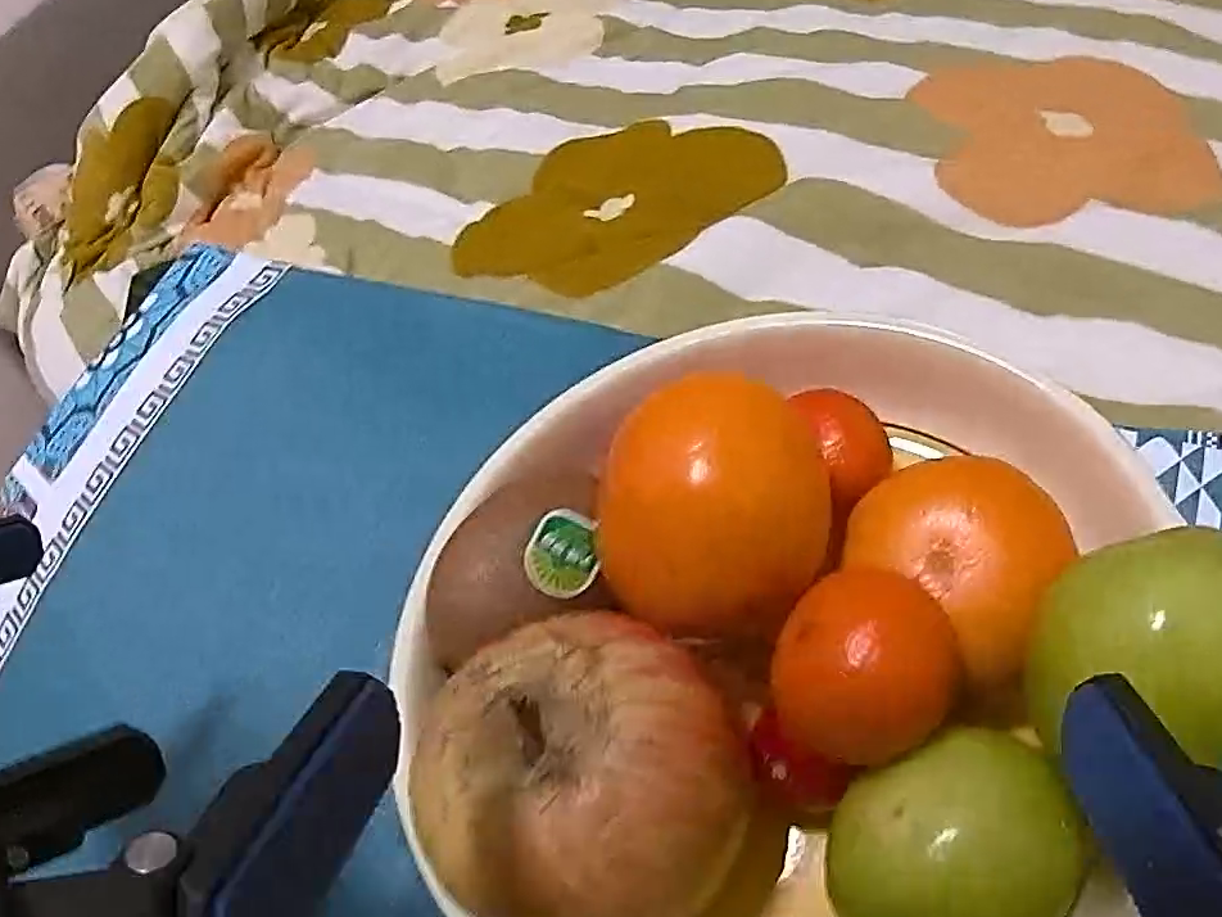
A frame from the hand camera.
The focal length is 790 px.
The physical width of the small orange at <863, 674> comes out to 3.3 cm.
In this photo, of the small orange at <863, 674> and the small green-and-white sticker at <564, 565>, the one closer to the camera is the small orange.
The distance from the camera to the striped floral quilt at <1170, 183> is 54.5 cm.
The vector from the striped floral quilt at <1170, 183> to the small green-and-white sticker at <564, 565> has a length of 59.7 cm.
